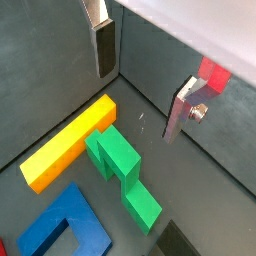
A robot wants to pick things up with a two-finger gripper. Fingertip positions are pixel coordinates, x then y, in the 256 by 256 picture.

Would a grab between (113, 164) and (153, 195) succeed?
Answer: No

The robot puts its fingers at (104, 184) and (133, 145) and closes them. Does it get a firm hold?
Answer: Yes

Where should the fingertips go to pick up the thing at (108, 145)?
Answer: [[99, 182], [136, 144]]

